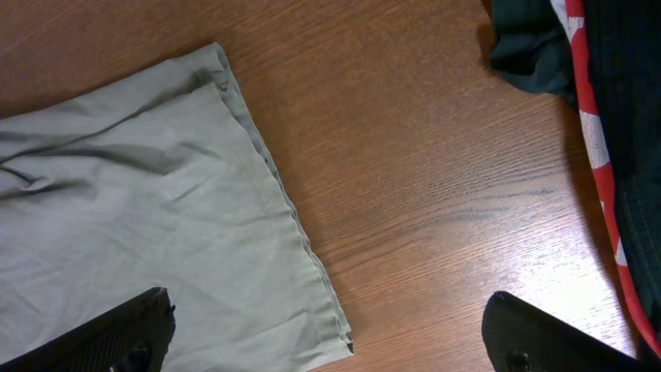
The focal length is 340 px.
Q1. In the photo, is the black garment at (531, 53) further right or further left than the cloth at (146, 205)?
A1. right

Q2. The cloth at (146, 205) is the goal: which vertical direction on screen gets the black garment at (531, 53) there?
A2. down

